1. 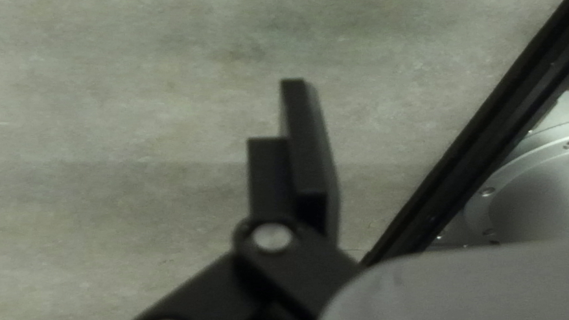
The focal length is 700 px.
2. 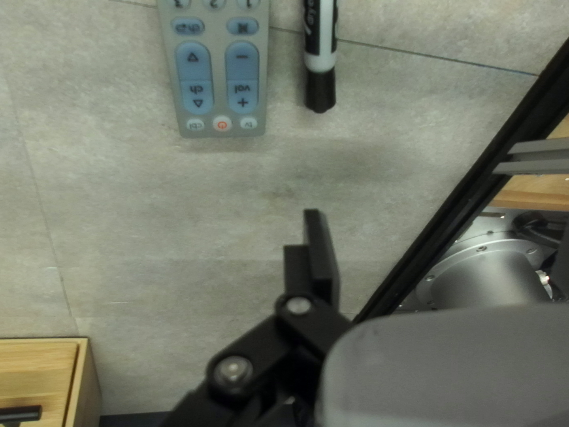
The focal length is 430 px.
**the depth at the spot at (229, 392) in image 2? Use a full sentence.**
Seen from the camera, the spot at (229, 392) in image 2 lies at a depth of 0.091 metres.

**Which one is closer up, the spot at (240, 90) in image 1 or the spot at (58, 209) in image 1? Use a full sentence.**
Of the spot at (240, 90) in image 1 and the spot at (58, 209) in image 1, the shallower in depth is the spot at (240, 90) in image 1.

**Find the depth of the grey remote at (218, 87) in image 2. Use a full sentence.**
The distance from the camera to the grey remote at (218, 87) in image 2 is 0.210 metres.

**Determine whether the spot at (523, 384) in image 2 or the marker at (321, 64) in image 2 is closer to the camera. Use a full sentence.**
Of the spot at (523, 384) in image 2 and the marker at (321, 64) in image 2, nearest the camera position is the spot at (523, 384) in image 2.

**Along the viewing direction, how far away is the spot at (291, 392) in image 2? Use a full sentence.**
The spot at (291, 392) in image 2 has a depth from the camera of 0.106 metres.

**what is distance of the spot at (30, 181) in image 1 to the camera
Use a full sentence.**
The camera sees the spot at (30, 181) in image 1 at a depth of 0.360 metres.

